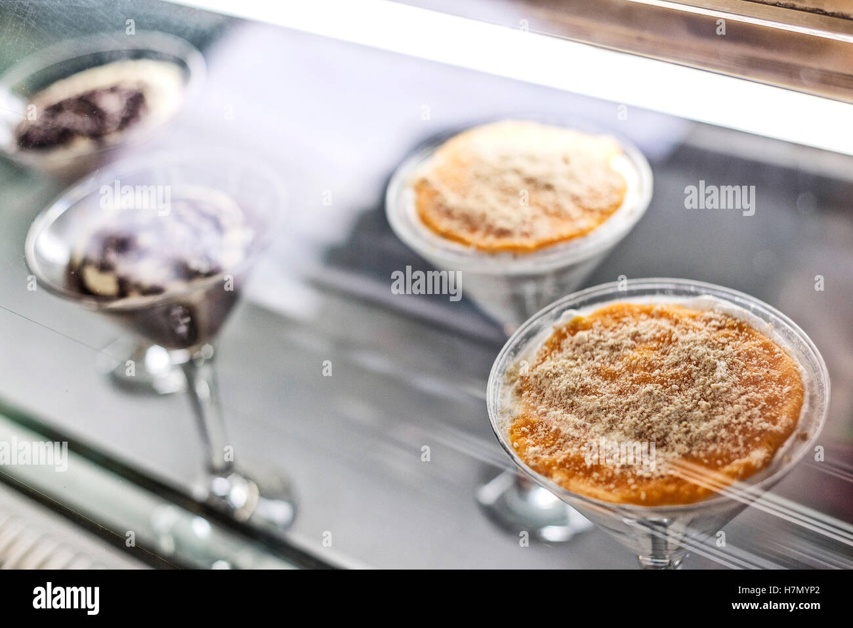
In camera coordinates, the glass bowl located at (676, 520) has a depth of 35.7 cm.
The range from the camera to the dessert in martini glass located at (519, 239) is 46.4 cm.
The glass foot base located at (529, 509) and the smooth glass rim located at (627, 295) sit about 13.5 cm from each other.
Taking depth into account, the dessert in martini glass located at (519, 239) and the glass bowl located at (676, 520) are 14.6 cm apart.
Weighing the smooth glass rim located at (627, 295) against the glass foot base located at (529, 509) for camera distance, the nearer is the smooth glass rim.
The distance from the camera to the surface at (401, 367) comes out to 55.6 cm.
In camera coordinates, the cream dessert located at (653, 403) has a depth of 36.6 cm.
